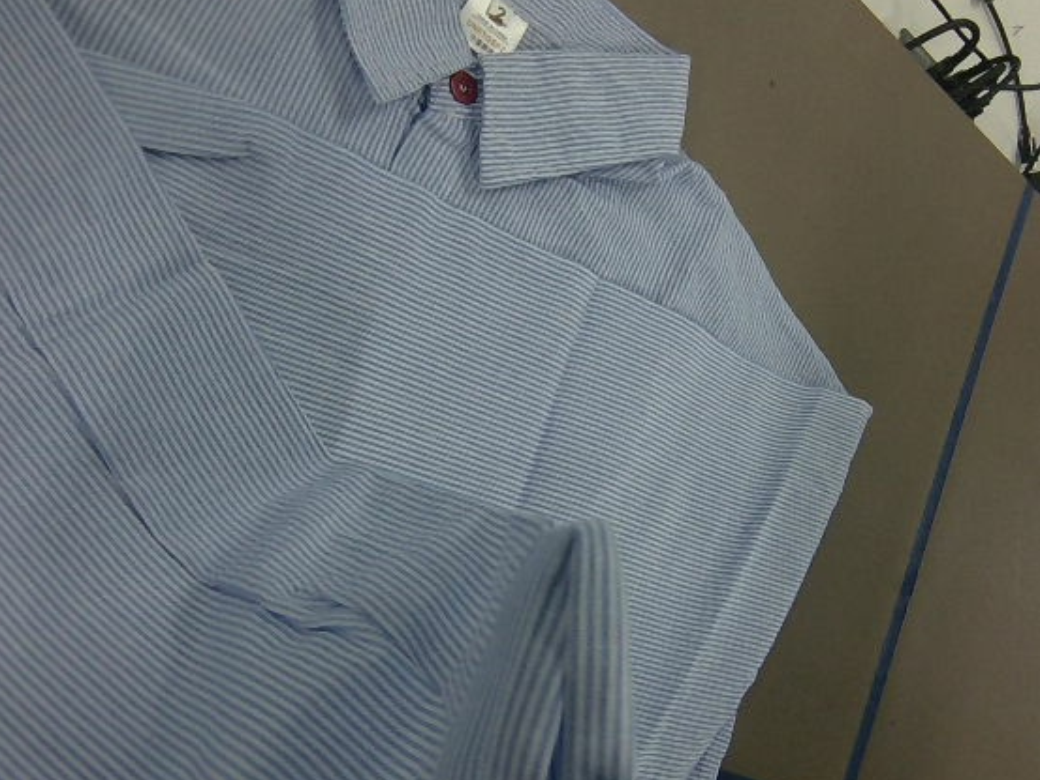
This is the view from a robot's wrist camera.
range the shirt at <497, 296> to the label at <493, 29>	0.108 metres.
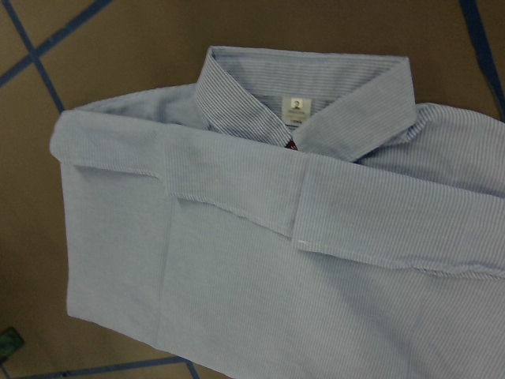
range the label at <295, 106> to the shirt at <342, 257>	0.135 metres.
